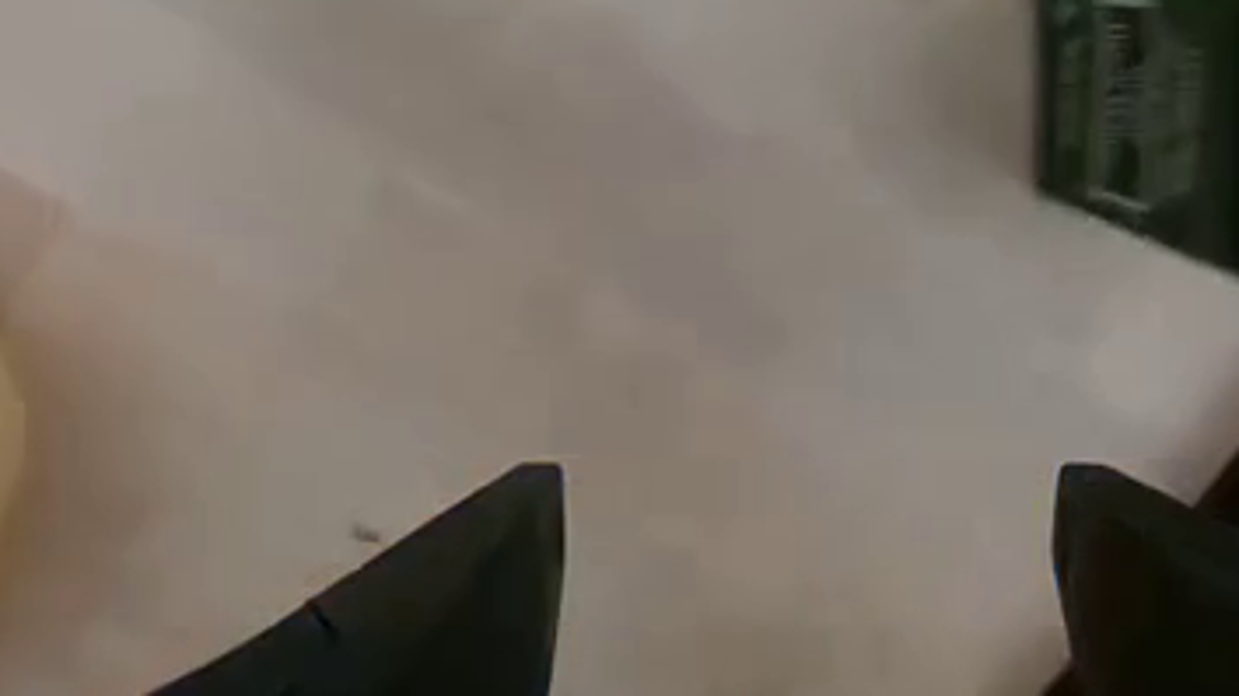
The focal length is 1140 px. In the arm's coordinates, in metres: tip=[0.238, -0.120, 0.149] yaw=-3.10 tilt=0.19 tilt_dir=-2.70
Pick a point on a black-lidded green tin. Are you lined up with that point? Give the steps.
Black-lidded green tin: at (1223, 61)
Going straight down, the gripper lands at: (627, 198)
Gap right in the image ≈ 0.102 m
Gap up in the image ≈ 0.035 m
Image right, in the arm's axes = (cos(yaw), sin(yaw)) = (cos(-3.10), sin(-3.10)) = (-0.999, -0.042)
Image up, in the arm's axes = (-sin(yaw), cos(yaw)) = (0.042, -0.999)
Move = gap right · image right + gap up · image up = 0.102 · (-0.999, -0.042) + 0.035 · (0.042, -0.999) = (-0.100, -0.039) m
Target = tip + move = (0.238, -0.120) + (-0.100, -0.039) = (0.138, -0.159) m
Length of the move = √((-0.100)² + (-0.039)²) = 0.107 m
Lined up (within 0.02 m)? 0.107 ≥ 0.02, so no
